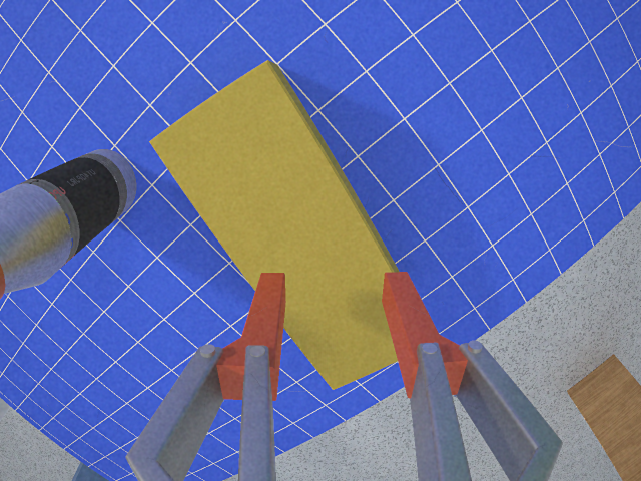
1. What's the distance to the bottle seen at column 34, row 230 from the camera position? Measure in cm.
13.1 cm
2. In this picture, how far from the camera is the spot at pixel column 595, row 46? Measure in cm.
19.8 cm
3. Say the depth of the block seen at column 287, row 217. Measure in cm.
17.8 cm
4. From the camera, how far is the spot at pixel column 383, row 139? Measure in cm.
22.3 cm
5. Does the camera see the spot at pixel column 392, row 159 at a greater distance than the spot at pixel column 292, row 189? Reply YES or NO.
YES
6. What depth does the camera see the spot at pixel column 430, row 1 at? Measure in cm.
19.1 cm
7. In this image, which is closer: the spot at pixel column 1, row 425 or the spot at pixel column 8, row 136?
The spot at pixel column 8, row 136
